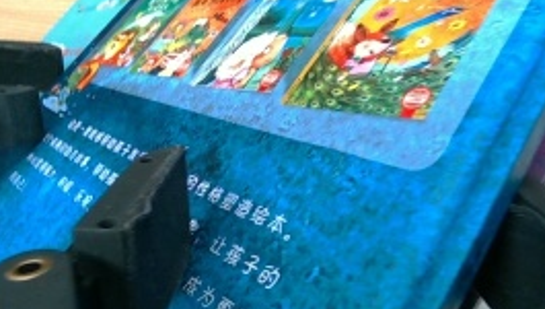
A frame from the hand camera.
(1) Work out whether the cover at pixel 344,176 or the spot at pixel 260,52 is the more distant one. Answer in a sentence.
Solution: That's the spot at pixel 260,52.
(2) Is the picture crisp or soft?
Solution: Rather soft and low-resolution
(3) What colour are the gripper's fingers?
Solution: Black
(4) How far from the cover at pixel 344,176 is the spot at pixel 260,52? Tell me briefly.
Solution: About 66 mm, straight-line.
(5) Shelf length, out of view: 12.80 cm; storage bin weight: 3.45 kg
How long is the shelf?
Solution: The shelf is 12.80 cm long.
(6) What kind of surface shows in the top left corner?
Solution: A light wood-like surface
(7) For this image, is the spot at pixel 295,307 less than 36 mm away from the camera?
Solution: No.
